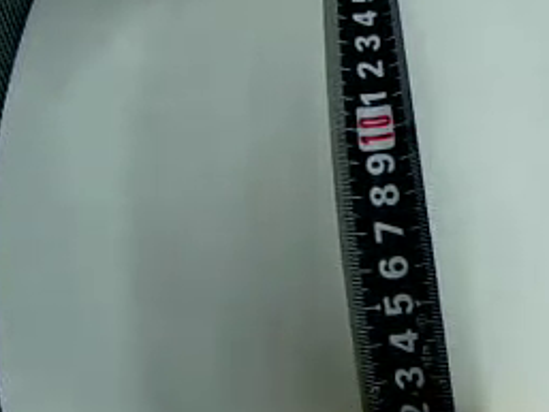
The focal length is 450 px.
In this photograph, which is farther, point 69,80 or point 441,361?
point 69,80

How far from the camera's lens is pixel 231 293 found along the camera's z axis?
146 mm

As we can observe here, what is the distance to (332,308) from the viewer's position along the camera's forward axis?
133 mm

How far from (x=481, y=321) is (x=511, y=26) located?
0.10m

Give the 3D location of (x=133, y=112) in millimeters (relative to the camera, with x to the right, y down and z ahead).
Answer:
(-59, -37, 176)

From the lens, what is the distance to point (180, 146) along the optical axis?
164mm

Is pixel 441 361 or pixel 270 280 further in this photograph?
pixel 270 280

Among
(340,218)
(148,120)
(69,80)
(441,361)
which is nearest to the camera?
(441,361)

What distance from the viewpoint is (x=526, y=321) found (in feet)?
0.37

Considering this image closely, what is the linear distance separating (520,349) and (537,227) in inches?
1.46

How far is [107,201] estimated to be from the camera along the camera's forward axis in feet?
0.56

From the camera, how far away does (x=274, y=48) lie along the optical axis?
158 mm

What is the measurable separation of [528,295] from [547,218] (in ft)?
0.08

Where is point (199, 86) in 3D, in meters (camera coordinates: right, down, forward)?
(-0.030, -0.044, 0.166)

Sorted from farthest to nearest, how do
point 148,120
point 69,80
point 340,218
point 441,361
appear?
point 69,80, point 148,120, point 340,218, point 441,361

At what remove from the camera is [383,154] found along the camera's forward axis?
0.380 ft

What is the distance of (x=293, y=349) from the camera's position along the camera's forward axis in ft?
0.44

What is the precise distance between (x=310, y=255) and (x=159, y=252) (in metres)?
0.06

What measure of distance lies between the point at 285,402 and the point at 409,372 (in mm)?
48

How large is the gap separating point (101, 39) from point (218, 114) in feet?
0.28

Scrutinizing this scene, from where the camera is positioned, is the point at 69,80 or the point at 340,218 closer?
the point at 340,218

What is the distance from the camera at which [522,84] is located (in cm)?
12.4

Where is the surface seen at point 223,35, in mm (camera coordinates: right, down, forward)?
(-23, -65, 168)
